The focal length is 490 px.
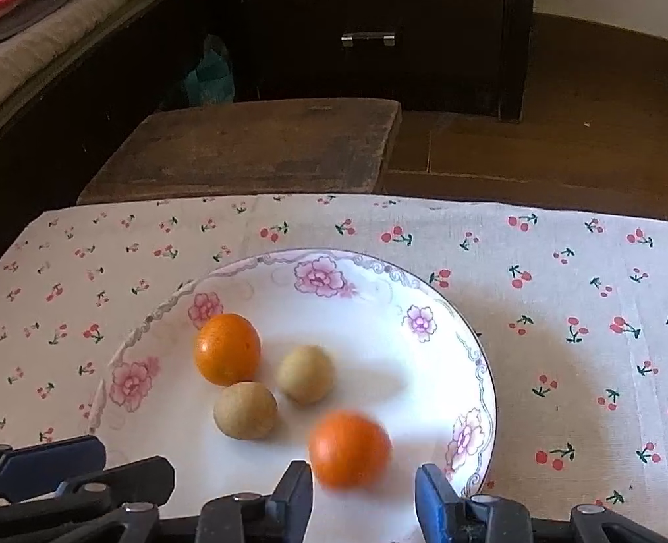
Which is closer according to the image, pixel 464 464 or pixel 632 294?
pixel 464 464

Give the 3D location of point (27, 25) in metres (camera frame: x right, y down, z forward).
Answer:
(-0.349, -0.302, 0.434)

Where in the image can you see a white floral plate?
(398, 297)

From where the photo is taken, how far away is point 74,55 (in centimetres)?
52.2

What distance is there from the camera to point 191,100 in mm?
805

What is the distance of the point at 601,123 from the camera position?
0.858m

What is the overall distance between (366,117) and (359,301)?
23.0 centimetres

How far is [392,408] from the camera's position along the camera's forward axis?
21.7cm

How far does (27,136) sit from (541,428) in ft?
1.777

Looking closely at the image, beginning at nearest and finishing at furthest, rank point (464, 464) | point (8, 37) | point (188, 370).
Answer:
point (464, 464), point (188, 370), point (8, 37)

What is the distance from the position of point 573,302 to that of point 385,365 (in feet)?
0.379

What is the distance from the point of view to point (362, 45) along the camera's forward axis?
0.814m

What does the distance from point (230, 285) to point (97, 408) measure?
0.096 m

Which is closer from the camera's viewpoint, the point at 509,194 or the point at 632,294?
the point at 632,294

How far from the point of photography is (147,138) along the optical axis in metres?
0.466

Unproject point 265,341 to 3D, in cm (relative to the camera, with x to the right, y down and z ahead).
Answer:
(-3.6, 3.6, 25.3)

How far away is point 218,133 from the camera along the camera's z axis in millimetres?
444

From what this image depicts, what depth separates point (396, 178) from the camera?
78.1cm

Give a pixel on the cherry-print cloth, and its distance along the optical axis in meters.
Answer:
(654, 331), 0.230 meters

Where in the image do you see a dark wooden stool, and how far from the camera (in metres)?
(251, 145), 0.415 metres
